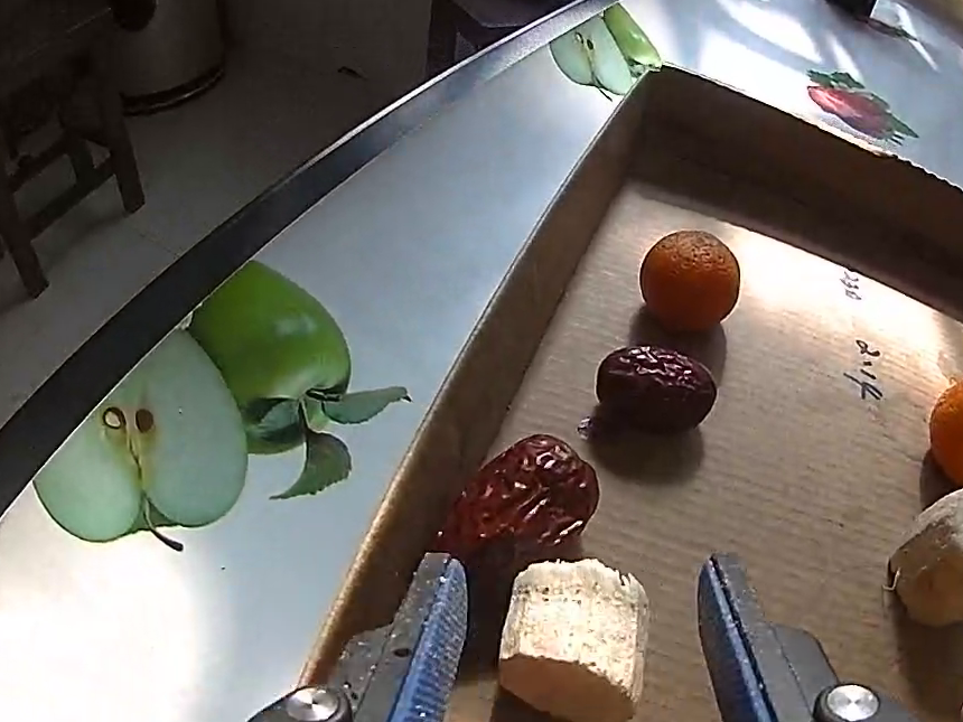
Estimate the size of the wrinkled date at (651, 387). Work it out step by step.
Physical span ≈ 3.2 cm
Endpoints: (597, 374), (713, 403)
Span in the image = √((713 - 597)² + (403 - 374)²) = 120 px
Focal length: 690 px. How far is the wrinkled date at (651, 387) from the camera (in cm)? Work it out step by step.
Distance from the camera = focal length · physical span / span in the image = 690 · 3.2 / 120 = 18.4 cm
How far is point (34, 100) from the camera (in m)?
1.060
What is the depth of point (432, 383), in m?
0.180
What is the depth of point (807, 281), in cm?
24.0
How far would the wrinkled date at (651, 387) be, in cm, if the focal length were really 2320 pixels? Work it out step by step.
Distance from the camera = focal length · physical span / span in the image = 2320 · 3.2 / 120 = 61.9 cm
